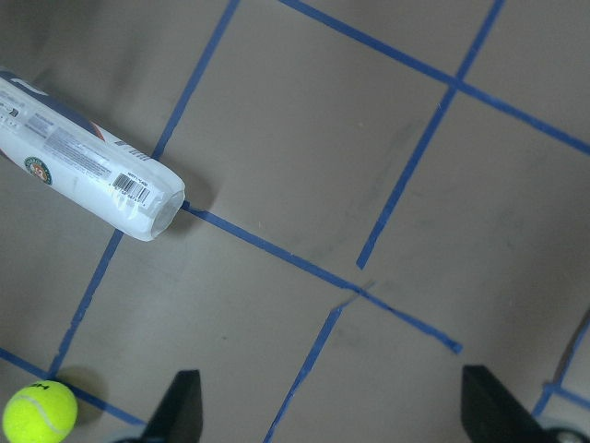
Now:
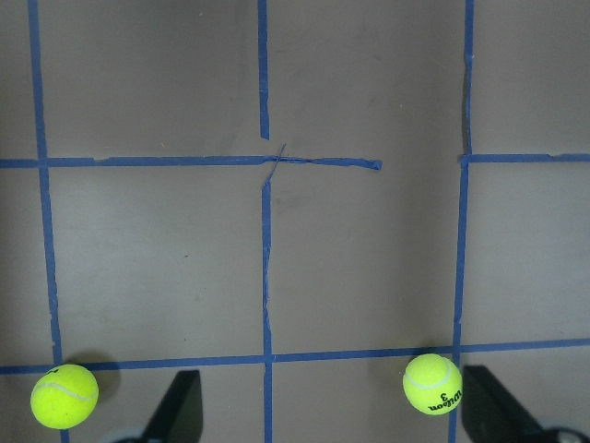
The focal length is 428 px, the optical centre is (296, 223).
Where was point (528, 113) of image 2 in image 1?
out of view
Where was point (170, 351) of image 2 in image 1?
hidden
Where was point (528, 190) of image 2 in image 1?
out of view
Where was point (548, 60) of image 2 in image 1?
out of view
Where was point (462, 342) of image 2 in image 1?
out of view
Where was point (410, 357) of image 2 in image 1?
out of view
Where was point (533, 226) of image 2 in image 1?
out of view
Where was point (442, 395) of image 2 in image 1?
out of view
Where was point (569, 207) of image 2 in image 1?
out of view
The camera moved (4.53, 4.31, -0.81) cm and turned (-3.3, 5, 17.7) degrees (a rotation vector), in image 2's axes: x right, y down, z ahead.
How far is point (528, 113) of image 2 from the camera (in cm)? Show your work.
In image 1: out of view, so can't triangulate
Estimated depth ≈ 51.2 cm
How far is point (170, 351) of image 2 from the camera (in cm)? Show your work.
In image 1: hidden, so can't triangulate
Estimated depth ≈ 51.5 cm
